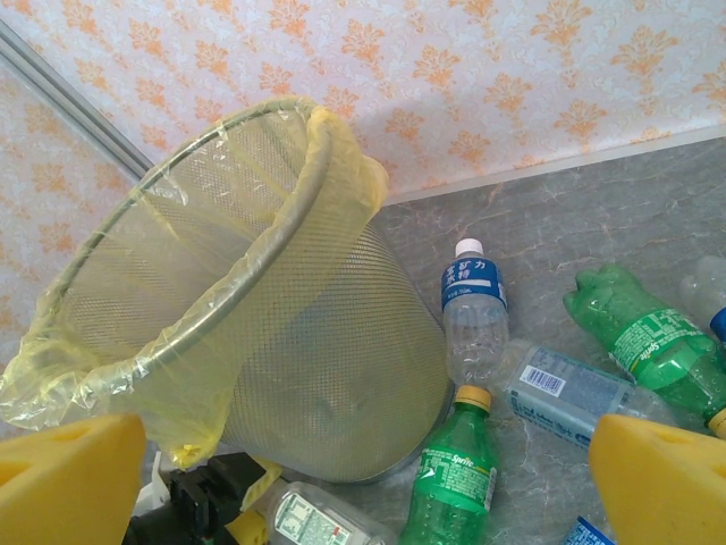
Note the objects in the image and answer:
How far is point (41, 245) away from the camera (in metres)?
0.677

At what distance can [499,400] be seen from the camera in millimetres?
408

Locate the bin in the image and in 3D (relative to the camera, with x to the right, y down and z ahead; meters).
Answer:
(340, 341), at (-0.018, 0.048, 0.294)

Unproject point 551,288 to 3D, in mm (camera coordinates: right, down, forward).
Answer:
(191, 21, 459)

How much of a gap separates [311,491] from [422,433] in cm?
11.1

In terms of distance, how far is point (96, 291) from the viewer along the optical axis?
1.231 ft

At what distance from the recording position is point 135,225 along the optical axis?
0.406 meters

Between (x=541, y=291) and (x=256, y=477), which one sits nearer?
(x=256, y=477)

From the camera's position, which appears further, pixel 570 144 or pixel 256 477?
pixel 570 144

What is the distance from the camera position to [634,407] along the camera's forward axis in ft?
1.011

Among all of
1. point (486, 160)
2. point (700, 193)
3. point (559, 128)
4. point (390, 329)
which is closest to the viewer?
point (390, 329)

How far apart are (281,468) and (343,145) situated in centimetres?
31.2

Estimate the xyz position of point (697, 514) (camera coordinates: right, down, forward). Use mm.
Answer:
(49, 36, 65)

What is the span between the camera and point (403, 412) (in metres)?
0.368

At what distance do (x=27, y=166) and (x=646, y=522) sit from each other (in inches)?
33.36

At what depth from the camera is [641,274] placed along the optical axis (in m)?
0.421

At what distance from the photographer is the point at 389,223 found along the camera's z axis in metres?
0.660

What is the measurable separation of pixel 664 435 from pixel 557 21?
506 mm
